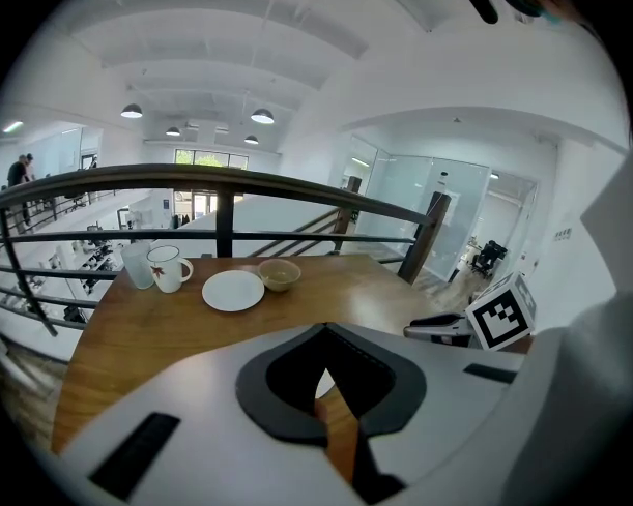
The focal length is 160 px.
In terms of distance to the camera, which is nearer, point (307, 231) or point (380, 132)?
point (307, 231)

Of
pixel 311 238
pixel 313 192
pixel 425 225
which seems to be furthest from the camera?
pixel 425 225

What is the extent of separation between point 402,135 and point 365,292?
169.04 inches

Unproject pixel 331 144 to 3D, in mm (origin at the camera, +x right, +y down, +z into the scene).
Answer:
(273, -2149, 2721)

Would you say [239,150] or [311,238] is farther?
[239,150]

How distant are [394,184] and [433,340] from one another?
4151mm

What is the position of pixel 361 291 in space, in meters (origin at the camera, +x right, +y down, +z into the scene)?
(0.146, 0.127, 0.497)

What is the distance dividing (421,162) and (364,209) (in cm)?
348.2

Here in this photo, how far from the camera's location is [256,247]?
6.292ft

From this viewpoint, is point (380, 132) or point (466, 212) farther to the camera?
point (380, 132)

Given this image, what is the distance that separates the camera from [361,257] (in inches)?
30.15

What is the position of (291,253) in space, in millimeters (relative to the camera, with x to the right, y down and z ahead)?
(-365, 0, 2285)

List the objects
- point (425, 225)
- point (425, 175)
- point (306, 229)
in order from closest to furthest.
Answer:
point (425, 225)
point (306, 229)
point (425, 175)

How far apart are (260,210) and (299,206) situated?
54.8cm

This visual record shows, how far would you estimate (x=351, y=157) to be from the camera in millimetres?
3159

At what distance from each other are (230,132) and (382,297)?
5441 mm

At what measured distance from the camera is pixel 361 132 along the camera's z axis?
2.76 m

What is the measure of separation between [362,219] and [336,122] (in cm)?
228.2

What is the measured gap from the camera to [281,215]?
200.2cm

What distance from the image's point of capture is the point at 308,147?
335.6 centimetres

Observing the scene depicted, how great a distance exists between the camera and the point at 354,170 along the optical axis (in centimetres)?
339.1

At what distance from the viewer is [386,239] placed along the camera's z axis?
1033mm

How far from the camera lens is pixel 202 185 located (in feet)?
1.34
